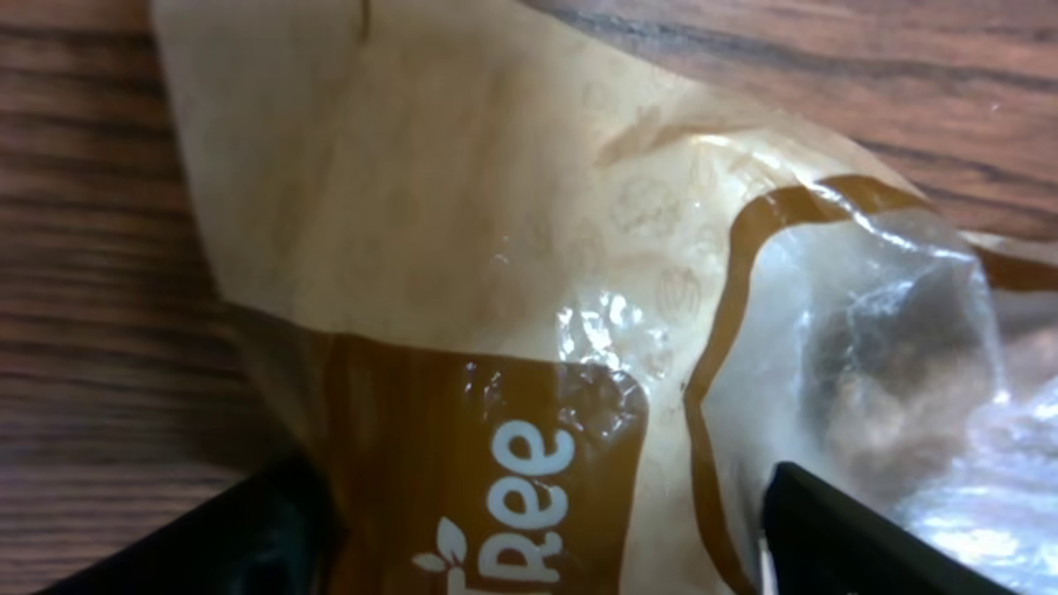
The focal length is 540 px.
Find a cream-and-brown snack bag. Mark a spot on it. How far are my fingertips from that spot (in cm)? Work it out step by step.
Where the fingertips would meet: pixel (525, 488), depth ~ 9.5 cm
Cream-and-brown snack bag: pixel (597, 291), depth ~ 6.9 cm
Forward = object depth - fingertip depth = 6.9 - 9.5 = -2.6 cm
Right of the fingertips ~ 0.9 cm
Down from the fingertips ~ -3.5 cm
Distance = sqrt(forward**2 + right**2 + down**2) = sqrt((-2.6)**2 + 0.9**2 + (-3.5)**2) = 4.5 cm
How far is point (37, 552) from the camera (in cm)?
9.6
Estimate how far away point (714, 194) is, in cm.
7.5
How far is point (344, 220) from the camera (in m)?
0.070
